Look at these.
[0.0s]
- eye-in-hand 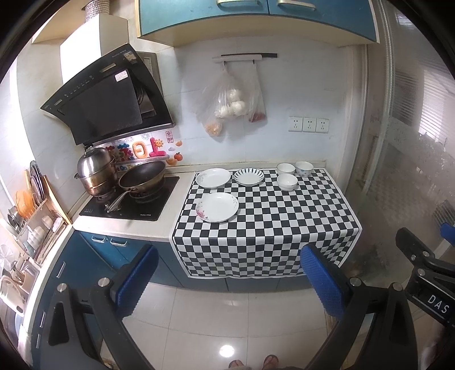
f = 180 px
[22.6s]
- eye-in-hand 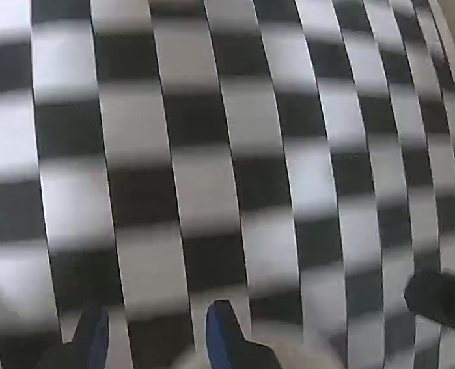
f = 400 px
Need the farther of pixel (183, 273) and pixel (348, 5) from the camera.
pixel (348, 5)
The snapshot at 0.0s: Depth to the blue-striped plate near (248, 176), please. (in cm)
approximately 96.0 centimetres
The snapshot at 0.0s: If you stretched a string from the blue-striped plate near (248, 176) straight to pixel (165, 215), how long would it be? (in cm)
approximately 48.3 centimetres
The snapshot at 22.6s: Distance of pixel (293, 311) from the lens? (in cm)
approximately 24.6 centimetres
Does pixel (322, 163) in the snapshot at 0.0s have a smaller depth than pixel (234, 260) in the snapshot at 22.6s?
no
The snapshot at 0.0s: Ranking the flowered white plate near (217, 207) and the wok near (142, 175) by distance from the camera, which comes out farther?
the wok
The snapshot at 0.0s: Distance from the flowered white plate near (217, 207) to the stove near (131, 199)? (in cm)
approximately 51.6 centimetres
